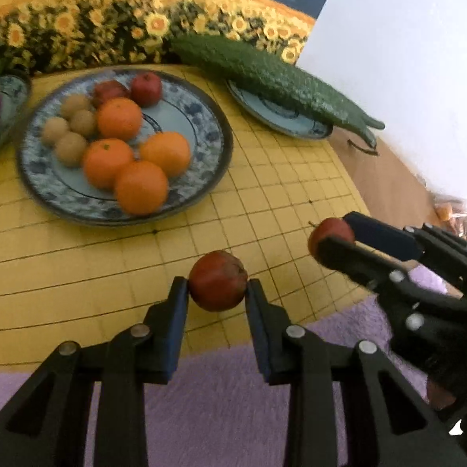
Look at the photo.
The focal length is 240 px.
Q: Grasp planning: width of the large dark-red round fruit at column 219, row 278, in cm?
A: 2.8 centimeters.
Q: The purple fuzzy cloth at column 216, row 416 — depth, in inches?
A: 4.3 inches.
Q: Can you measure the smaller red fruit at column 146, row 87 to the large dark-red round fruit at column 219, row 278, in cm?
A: 17.0 centimeters.
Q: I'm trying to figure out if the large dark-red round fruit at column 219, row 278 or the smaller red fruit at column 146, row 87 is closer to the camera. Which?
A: The large dark-red round fruit.
